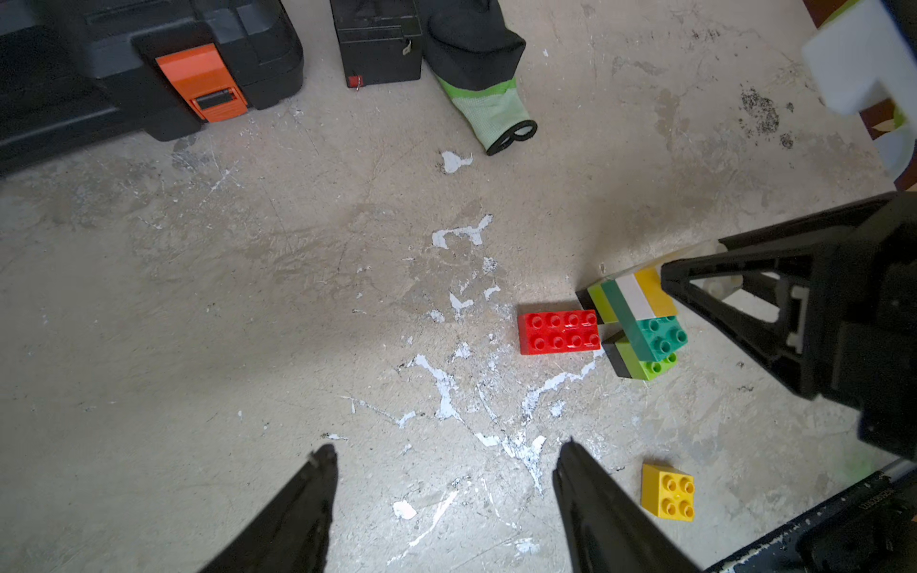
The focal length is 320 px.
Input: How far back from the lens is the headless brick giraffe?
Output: 220 mm
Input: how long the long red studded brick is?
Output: 68 mm
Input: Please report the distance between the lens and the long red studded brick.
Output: 265 mm
